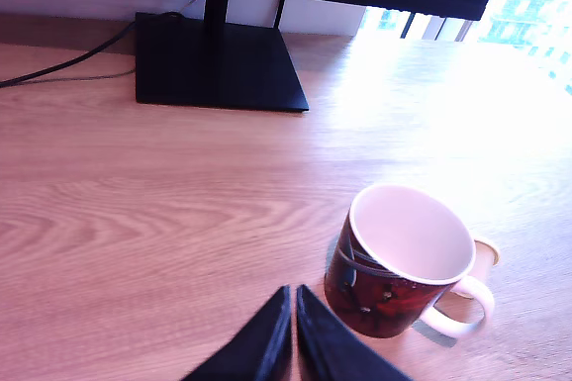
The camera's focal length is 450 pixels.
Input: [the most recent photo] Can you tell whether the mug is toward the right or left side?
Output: right
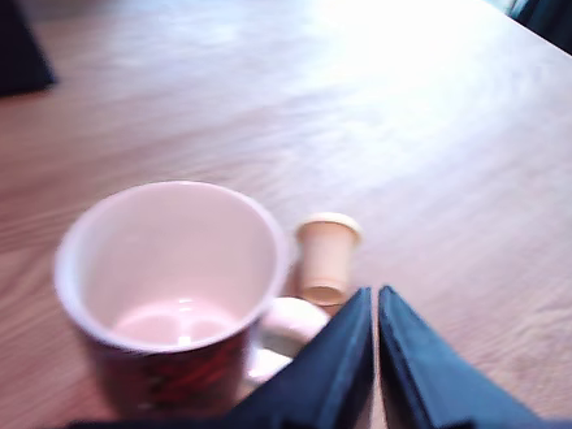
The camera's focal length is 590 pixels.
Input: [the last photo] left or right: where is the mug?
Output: left
